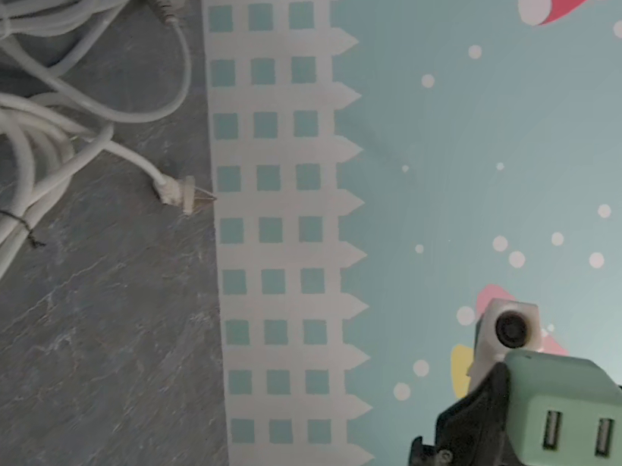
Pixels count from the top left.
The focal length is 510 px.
The surface at (467, 323) — depth? -> 598 mm
Need the farther of the surface at (149, 443) and the surface at (379, 363) from the camera. -> the surface at (379, 363)
If I'm looking through this camera, how far away is the surface at (92, 274)? -> 444 mm
closer to camera: the surface at (482, 68) or the surface at (48, 269)? -> the surface at (48, 269)
Please estimate how far the surface at (149, 443) lies from the surface at (467, 323). -> 342 mm
Along the viewing direction, how far away is the surface at (81, 401)? -> 431 mm
